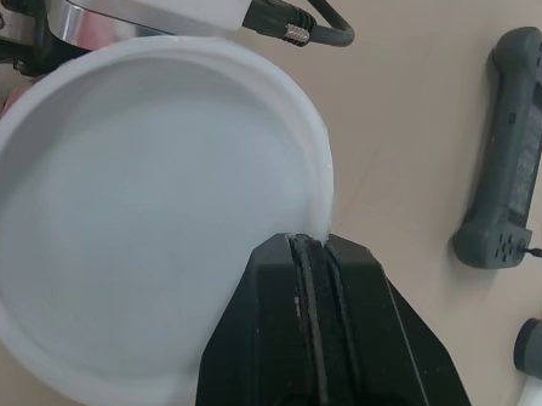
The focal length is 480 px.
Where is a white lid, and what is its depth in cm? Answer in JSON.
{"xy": [125, 189], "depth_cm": 9.9}
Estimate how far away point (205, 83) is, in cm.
9.4
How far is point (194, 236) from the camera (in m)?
0.10
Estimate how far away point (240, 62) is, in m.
0.09
